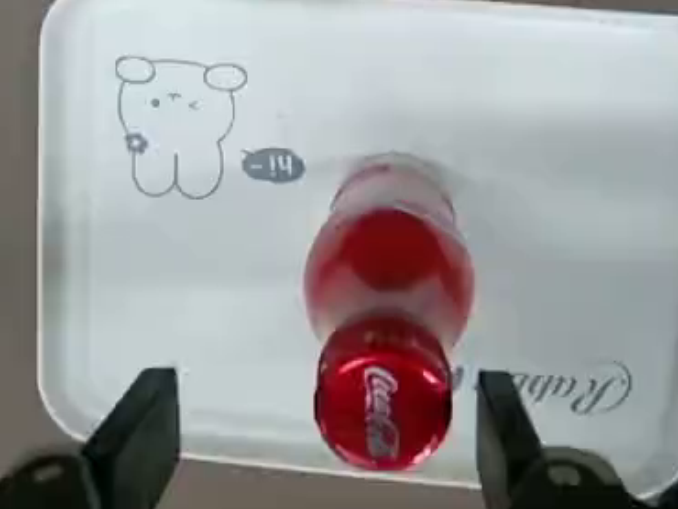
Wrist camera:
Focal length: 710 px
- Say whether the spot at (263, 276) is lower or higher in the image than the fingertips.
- Higher.
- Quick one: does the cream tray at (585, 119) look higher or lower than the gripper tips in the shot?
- Higher.
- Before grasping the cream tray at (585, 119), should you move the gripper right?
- Yes.
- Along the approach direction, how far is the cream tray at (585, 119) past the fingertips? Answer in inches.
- 6.5 inches.
